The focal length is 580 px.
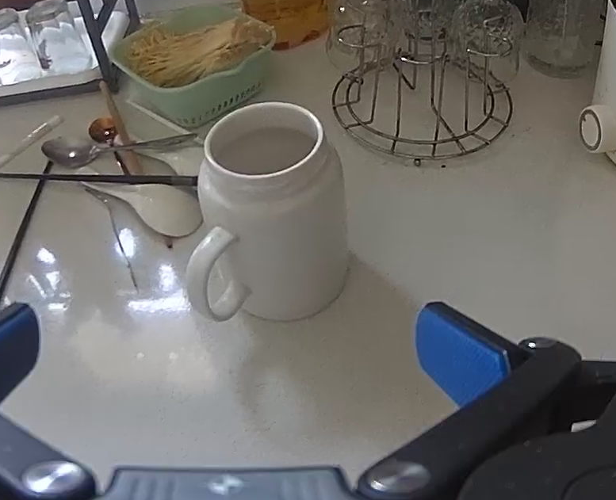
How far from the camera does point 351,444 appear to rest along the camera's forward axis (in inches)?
13.48

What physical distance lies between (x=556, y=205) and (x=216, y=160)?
281mm

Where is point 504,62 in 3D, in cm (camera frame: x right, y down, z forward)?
(18.8, -16.8, 50.5)

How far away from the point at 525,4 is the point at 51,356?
1.763 feet

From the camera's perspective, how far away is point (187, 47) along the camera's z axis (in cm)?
52.7

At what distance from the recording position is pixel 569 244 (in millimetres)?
425

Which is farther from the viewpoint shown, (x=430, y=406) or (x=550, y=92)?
(x=550, y=92)

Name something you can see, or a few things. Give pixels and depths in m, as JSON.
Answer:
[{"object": "white mug", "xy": [275, 209], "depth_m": 0.326}, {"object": "counter", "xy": [497, 249], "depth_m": 0.430}]

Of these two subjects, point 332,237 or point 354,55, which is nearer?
point 332,237

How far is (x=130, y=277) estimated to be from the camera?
1.443ft

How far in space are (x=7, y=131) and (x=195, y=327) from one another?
361mm

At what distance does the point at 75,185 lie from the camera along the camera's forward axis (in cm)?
51.6

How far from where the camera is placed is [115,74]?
608 millimetres

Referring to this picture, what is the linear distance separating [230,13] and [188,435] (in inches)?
17.12

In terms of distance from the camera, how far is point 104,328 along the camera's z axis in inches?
16.08

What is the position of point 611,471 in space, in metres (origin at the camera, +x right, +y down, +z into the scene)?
(0.036, 0.026, 0.058)

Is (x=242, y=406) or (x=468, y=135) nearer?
(x=242, y=406)

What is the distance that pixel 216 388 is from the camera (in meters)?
0.373
